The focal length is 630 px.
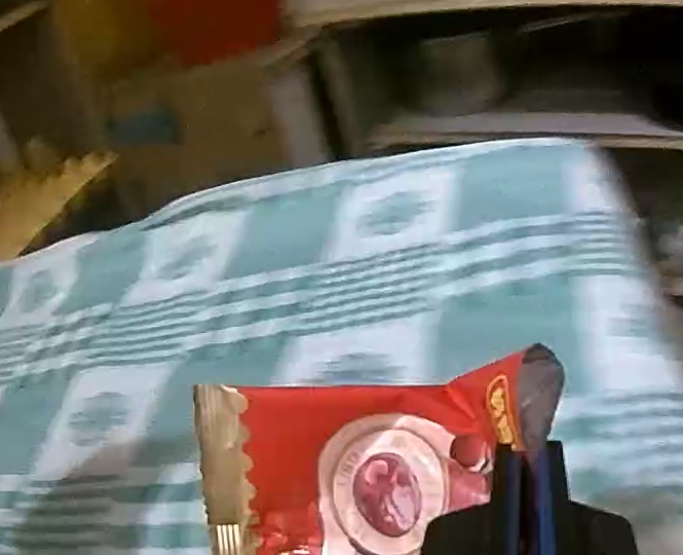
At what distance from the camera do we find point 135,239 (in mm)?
502

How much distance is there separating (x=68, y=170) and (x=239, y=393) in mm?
879

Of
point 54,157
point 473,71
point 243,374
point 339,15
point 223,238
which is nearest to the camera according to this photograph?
point 243,374

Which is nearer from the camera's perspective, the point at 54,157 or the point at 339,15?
the point at 339,15

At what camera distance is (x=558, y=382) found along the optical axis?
0.415ft

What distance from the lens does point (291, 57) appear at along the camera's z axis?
2.508 feet

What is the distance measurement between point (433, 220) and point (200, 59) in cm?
58.1

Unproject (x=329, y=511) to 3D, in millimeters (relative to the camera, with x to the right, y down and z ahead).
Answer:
(-5, 58, 153)

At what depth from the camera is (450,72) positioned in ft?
2.759

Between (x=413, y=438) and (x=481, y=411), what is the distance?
20 millimetres

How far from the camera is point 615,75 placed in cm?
83.8

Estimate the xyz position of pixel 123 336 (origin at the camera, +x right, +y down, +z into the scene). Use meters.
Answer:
(-0.152, 0.038, 0.417)

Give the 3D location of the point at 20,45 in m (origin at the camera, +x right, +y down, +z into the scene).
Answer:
(-0.531, -0.350, 0.859)

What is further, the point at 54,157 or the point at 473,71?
the point at 54,157

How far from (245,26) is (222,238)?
0.472m

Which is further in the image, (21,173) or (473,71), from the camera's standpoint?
(21,173)

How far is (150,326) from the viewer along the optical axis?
417 millimetres

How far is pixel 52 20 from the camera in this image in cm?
79.4

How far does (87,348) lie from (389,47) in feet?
2.105

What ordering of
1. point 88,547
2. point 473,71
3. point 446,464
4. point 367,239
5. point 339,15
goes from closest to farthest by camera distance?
1. point 446,464
2. point 88,547
3. point 367,239
4. point 339,15
5. point 473,71

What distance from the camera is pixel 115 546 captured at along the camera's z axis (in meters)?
0.276

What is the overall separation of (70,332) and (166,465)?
184 millimetres

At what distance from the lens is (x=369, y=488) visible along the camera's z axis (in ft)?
0.494
